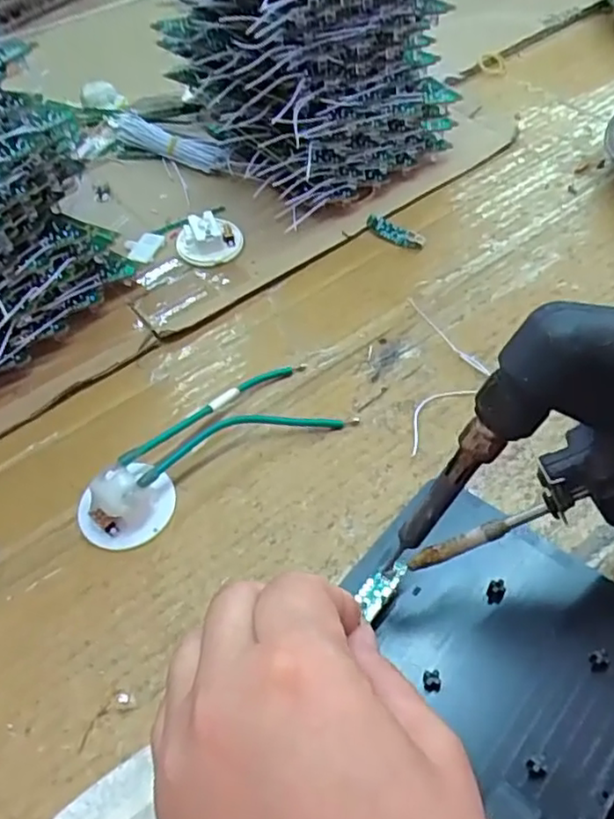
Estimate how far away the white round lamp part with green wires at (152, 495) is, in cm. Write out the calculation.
Edge pixels: (95, 547), (325, 417)
Physical span: about 12.1 cm
Apparent span = sqrt((325 - 95)^2 + (547 - 417)^2) = 264 px
Focal length: about 640 px
Distance = focal length * physical span / apparent span = 640 * 12.1 / 264 = 29.3 cm
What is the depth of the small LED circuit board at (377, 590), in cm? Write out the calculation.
Edge pixels: (406, 565), (364, 618)
Physical span: about 2.5 cm
Apparent span = sqrt((406 - 364)^2 + (618 - 565)^2) = 68 px
Distance = focal length * physical span / apparent span = 640 * 2.5 / 68 = 23.5 cm
